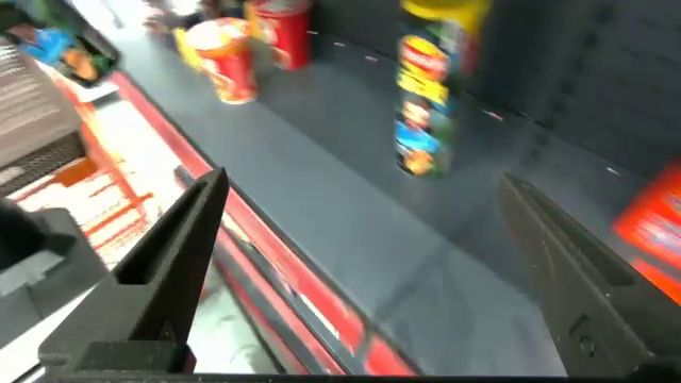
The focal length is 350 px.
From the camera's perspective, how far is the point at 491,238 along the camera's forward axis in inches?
15.09

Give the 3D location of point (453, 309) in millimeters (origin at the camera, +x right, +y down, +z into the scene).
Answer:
(110, 116, 340)

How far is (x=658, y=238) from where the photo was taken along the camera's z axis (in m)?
0.358

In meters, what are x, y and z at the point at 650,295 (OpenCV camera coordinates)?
(0.065, 0.022, 0.073)

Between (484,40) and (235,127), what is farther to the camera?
(235,127)

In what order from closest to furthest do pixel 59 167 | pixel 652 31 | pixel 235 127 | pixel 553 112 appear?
1. pixel 652 31
2. pixel 553 112
3. pixel 235 127
4. pixel 59 167

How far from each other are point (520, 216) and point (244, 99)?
538 mm

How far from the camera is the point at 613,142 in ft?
1.248

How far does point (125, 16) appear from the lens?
31.22 inches

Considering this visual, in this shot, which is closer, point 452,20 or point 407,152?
point 452,20

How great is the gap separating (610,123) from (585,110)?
28mm

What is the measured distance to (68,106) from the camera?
677mm

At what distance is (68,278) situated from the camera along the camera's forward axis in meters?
0.460

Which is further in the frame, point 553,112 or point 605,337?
point 553,112

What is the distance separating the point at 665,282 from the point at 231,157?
20.18 inches

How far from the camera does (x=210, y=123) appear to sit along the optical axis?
539 millimetres

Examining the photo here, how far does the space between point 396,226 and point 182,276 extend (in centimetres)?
33.2

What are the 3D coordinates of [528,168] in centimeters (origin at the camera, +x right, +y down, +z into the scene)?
(23.6, -2.8, 43.7)

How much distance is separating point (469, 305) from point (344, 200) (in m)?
0.181

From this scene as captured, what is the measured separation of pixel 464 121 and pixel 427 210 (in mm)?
163

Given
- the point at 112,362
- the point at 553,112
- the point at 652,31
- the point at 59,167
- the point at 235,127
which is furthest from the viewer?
the point at 59,167

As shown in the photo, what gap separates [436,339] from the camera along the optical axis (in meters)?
0.323

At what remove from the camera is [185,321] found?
0.088 meters
